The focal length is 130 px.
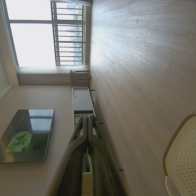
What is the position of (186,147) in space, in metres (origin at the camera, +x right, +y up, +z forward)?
(0.295, -0.165, 0.468)

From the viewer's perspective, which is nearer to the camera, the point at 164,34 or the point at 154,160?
the point at 164,34

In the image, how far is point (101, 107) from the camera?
2.45m

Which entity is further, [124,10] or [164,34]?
[124,10]

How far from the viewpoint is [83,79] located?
12.619 ft

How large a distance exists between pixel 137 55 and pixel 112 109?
87.2 cm

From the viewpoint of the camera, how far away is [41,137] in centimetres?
212.3

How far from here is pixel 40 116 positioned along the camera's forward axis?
258.6 centimetres

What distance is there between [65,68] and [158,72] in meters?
3.47

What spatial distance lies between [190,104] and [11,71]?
4.54m

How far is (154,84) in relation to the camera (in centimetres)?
84.7

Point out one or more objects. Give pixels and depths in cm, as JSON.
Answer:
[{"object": "basket", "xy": [185, 152], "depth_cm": 47.7}, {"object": "wall-mounted television", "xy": [24, 136], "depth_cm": 213.0}]

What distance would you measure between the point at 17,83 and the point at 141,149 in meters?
4.22

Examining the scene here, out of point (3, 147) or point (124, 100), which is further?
point (3, 147)

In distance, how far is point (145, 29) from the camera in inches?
36.58

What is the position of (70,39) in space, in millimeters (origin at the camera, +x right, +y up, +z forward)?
(-812, 1703, 3881)

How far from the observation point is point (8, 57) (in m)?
3.71

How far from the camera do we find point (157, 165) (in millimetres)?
857
